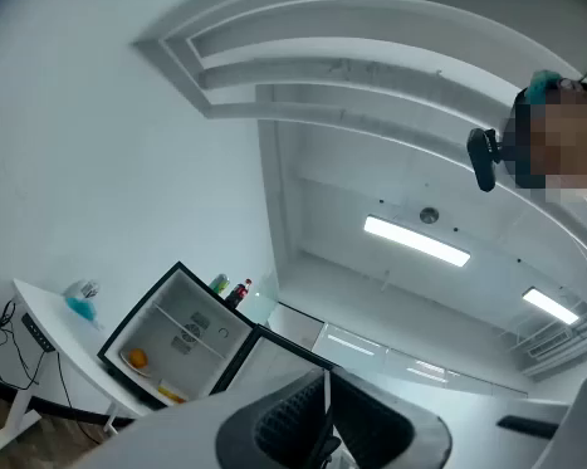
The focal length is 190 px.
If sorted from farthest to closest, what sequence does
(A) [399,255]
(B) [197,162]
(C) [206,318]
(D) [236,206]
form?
(A) [399,255] > (D) [236,206] > (B) [197,162] > (C) [206,318]

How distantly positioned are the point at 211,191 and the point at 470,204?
2.563 meters

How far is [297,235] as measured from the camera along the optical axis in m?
3.226

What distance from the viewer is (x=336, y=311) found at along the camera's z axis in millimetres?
2716

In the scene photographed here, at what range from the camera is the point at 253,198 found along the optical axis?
193.1cm

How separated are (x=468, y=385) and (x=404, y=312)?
161.1 centimetres

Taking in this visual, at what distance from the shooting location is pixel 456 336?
2.051 metres

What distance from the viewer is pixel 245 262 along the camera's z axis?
6.769ft

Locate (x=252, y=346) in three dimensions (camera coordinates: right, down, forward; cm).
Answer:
(-16.1, 39.7, 61.1)

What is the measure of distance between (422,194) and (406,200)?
20.6cm

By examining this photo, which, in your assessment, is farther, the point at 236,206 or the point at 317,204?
the point at 317,204

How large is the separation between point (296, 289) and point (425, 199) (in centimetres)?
231.8

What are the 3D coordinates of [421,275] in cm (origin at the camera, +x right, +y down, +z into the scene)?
(193.0, 57.7, 241.9)

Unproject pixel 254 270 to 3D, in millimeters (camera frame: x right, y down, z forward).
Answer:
(-477, 431, 2264)

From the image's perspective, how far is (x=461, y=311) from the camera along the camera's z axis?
2.237m

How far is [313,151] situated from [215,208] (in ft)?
4.679

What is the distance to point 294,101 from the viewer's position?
6.677 feet

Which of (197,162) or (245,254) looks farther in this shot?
(245,254)

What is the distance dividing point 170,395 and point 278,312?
2461 mm

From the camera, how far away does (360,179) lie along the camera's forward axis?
220.5cm

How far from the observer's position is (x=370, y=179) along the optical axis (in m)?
2.134

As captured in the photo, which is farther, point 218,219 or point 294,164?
point 294,164

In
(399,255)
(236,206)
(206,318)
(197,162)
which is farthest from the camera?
(399,255)
